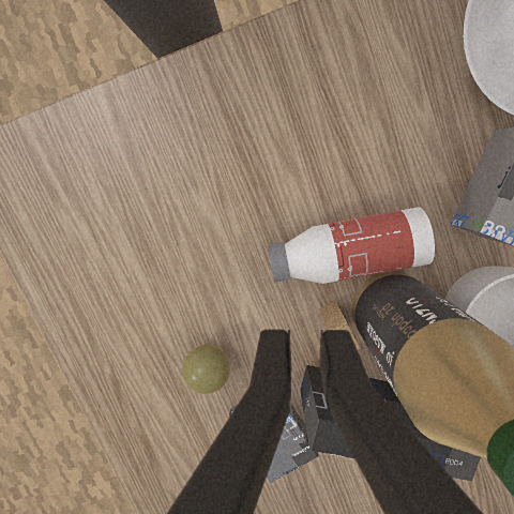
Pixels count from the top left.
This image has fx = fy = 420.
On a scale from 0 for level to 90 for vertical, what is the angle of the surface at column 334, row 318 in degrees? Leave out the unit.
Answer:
90
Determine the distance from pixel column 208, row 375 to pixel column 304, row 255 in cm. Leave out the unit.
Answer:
12.1
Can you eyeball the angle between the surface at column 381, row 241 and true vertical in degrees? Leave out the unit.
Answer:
75
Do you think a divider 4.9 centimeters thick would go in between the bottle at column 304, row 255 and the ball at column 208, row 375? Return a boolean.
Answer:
True
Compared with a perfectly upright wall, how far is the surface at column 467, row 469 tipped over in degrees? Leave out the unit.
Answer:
90
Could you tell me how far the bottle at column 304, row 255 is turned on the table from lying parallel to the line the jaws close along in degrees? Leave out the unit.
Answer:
11
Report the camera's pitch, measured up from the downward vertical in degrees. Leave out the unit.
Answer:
11
